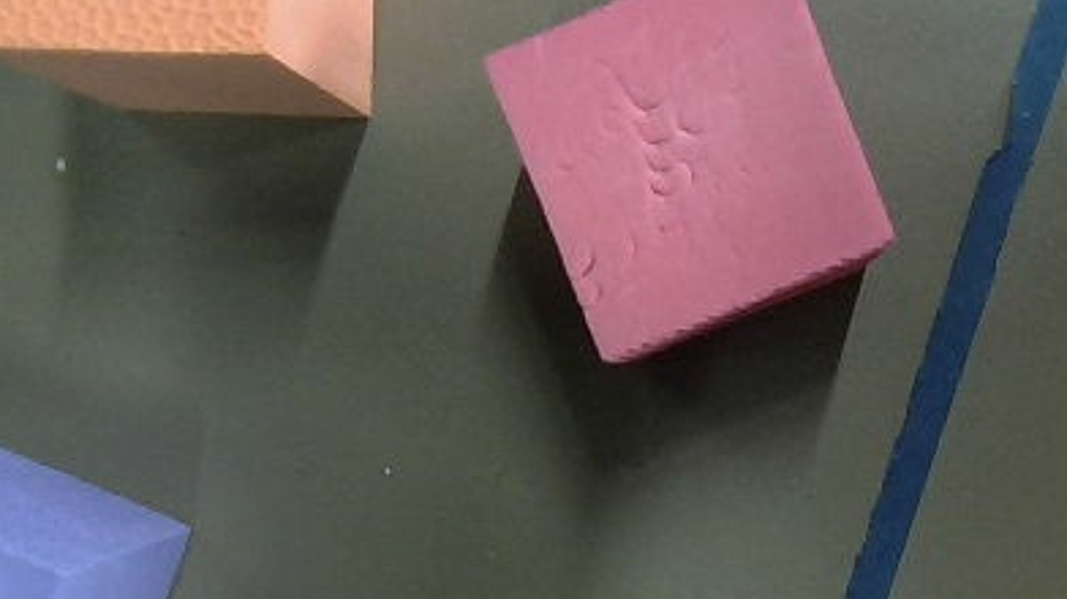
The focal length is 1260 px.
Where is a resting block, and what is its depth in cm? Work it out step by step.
Location: (695, 162)
Endpoints: (545, 209), (838, 93)
Apparent size = √((838 - 545)² + (209 - 93)²) = 315 px
Physical size ≈ 5.6 cm
Distance = focal length × physical size / apparent size = 1260 × 5.6 / 315 = 22.4 cm
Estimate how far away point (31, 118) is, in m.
0.282
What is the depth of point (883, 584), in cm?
28.6
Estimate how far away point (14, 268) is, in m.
0.286
